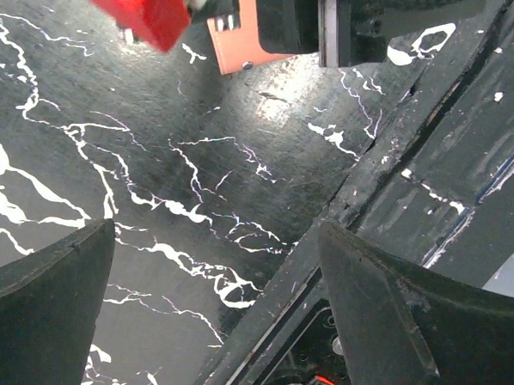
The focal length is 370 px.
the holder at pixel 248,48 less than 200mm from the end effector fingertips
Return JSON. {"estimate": true}
